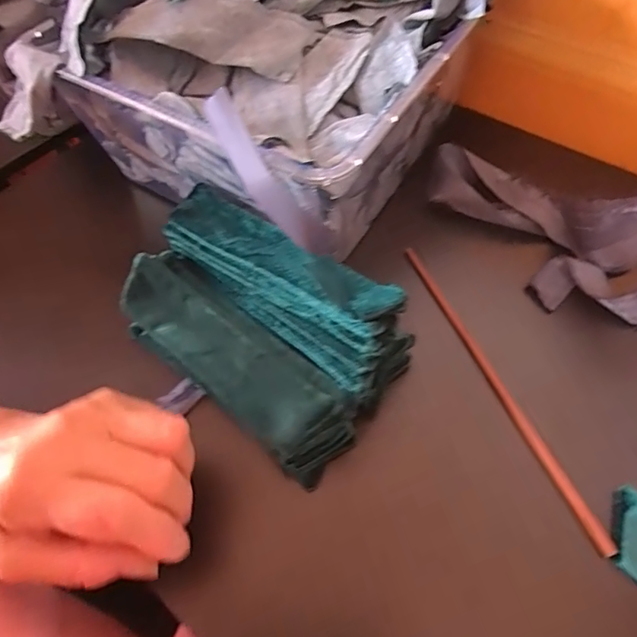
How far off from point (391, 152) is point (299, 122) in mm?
75

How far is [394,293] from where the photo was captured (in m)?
0.324

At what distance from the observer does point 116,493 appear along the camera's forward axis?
0.250 metres

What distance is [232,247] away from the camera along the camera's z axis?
1.126ft

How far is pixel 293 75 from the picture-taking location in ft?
1.161

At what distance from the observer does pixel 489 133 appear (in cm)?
60.5

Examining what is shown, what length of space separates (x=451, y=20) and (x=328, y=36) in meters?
0.096

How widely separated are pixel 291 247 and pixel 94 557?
0.660 ft

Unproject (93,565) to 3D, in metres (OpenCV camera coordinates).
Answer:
(-0.106, 0.113, 0.261)

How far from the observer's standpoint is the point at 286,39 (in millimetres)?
345

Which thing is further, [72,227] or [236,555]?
[72,227]

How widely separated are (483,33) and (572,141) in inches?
5.68

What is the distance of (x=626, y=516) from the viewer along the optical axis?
0.314 m

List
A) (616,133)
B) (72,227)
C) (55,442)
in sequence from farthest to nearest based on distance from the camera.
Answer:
(72,227), (616,133), (55,442)

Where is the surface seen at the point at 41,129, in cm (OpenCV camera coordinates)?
(-29.9, -20.6, 51.8)

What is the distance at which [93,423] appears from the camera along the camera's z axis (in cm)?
26.8

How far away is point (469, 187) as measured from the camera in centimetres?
43.4

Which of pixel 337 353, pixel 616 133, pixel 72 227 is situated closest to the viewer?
pixel 337 353

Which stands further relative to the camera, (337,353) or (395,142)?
(395,142)

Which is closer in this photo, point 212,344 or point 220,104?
point 220,104

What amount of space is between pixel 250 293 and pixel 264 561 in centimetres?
18.2

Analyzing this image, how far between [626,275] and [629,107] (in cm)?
15.7

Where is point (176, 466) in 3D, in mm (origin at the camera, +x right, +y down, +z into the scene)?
(-73, 73, 275)
